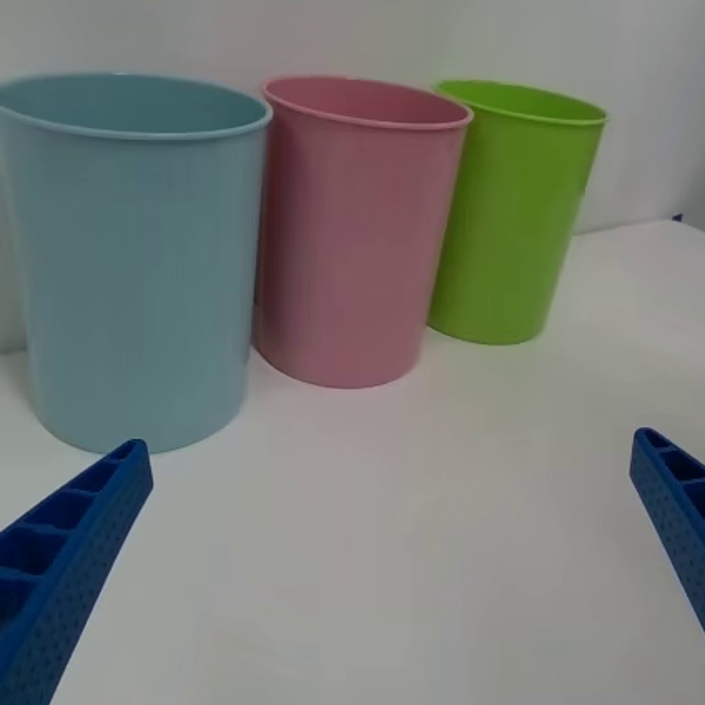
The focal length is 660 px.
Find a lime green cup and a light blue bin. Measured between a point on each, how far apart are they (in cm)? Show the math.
Lime green cup: pixel (511, 208), depth ≈ 58.2 cm
Light blue bin: pixel (135, 251), depth ≈ 38.1 cm
Difference across the image ≈ 25.9 cm
Depth difference = 58.2 - 38.1 = 20.1 cm
Total distance = √(difference across the image² + depth difference²) = √(25.9² + 20.1²) = 32.8 cm
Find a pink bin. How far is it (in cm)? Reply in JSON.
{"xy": [354, 228], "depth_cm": 47.6}
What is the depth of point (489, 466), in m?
0.47
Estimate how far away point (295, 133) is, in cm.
46.2
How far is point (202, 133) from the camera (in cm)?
36.5
